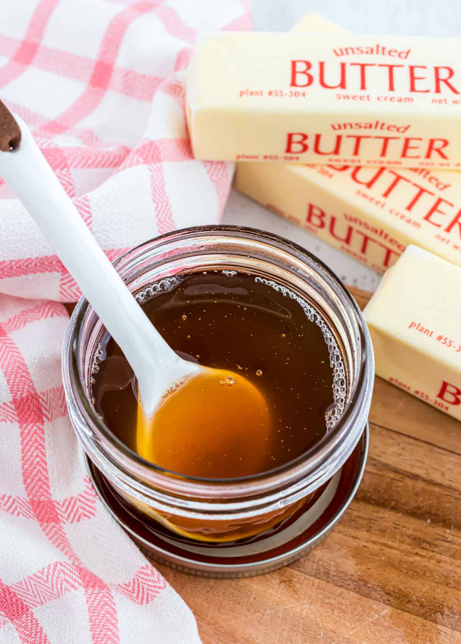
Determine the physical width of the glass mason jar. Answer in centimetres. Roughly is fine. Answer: Close to 8 centimeters.
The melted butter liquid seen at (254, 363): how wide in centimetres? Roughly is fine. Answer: Somewhere near 7 centimeters.
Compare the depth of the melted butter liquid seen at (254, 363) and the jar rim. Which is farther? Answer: I think the melted butter liquid.
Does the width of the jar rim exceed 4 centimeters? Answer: Yes
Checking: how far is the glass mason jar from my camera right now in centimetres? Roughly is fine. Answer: About 27 centimeters from the camera.
